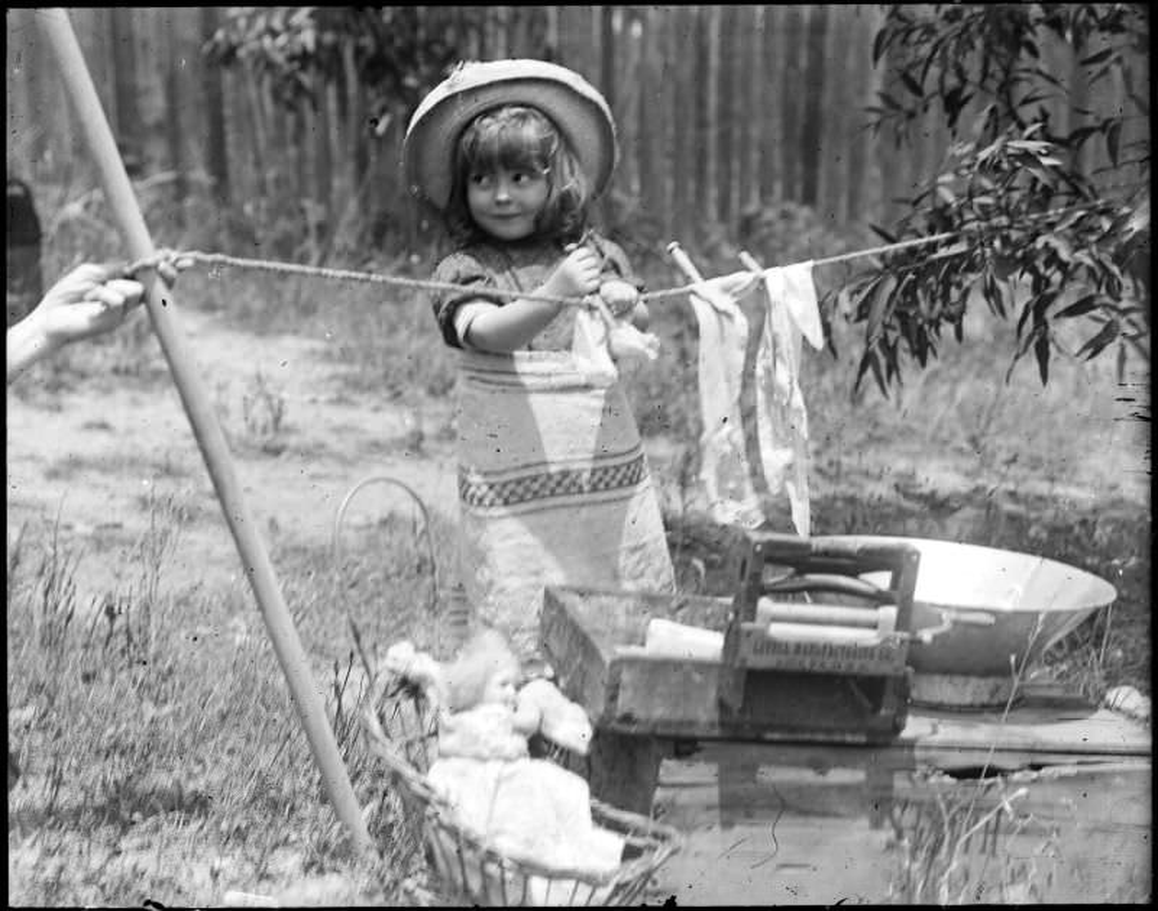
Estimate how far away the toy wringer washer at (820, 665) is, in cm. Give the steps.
Opposite edges: (818, 537), (818, 736)
Physical span ≈ 27.2 cm
Span in pixels = 736 − 537 = 199 px
Focal length ≈ 1540 px
Distance = focal length × physical span / span in pixels = 1540 × 27.2 / 199 = 210.5 cm
